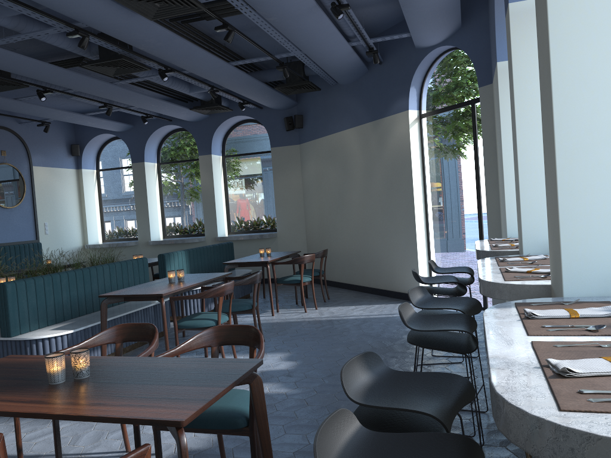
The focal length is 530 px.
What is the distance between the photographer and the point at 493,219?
20.1 feet

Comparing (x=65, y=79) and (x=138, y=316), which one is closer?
(x=138, y=316)

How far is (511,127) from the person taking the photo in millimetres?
5039

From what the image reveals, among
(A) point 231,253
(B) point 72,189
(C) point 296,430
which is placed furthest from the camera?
(B) point 72,189

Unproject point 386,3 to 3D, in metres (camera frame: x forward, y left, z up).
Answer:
(6.60, -1.02, 2.81)

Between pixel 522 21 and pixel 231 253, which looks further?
pixel 231 253

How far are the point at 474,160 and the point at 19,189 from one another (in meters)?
8.44

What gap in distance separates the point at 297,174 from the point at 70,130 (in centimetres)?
531

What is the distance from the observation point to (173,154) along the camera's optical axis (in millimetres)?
11617

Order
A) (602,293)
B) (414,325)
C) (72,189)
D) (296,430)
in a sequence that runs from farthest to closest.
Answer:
(72,189), (296,430), (414,325), (602,293)

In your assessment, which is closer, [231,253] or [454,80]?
[454,80]

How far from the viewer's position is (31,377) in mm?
2341

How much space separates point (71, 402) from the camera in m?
1.97

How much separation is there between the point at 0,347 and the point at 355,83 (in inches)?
239

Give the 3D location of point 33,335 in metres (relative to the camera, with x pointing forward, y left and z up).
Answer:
(4.81, 2.47, -0.97)

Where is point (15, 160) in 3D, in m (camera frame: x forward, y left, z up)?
(10.19, 5.58, 1.33)

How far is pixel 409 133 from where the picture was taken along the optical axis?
7.32 meters

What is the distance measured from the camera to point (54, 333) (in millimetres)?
4851

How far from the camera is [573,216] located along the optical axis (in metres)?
2.02

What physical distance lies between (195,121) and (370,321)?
6.26m

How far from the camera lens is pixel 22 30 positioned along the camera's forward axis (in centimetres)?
576

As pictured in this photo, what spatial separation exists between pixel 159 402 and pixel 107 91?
277 inches

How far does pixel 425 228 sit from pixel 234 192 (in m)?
5.01
